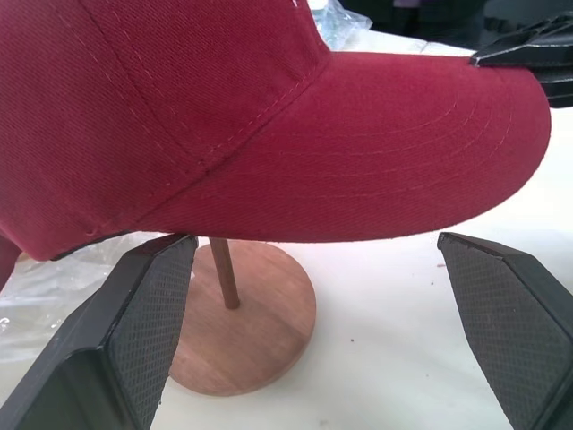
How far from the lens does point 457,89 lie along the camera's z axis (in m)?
0.126

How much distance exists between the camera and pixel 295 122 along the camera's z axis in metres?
0.101

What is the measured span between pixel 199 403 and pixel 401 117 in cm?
24.0

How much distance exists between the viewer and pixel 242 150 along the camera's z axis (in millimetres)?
93

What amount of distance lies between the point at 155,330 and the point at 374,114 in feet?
0.284

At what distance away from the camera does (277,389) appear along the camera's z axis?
259 mm

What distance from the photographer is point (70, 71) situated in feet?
0.235

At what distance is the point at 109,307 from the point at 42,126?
4.3 cm

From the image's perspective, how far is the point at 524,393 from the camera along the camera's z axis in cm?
6.4

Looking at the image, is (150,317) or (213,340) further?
(213,340)

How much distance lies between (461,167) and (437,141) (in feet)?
0.037

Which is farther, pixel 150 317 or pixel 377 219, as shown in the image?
pixel 377 219

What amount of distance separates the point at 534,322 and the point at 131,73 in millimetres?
92

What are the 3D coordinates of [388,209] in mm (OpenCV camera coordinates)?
(27, -2, 96)

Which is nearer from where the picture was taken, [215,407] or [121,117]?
[121,117]

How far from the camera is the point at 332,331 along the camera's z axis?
290 millimetres

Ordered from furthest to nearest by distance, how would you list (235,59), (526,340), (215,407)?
1. (215,407)
2. (235,59)
3. (526,340)

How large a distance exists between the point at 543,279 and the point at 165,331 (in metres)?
0.076

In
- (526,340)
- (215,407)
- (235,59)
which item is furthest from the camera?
(215,407)

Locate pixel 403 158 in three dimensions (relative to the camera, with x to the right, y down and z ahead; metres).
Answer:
(0.034, -0.017, 0.104)

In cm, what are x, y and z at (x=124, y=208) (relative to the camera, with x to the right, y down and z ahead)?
(-3.8, -0.2, 8.4)

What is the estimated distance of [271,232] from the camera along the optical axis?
0.290ft

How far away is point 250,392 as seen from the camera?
25.8cm
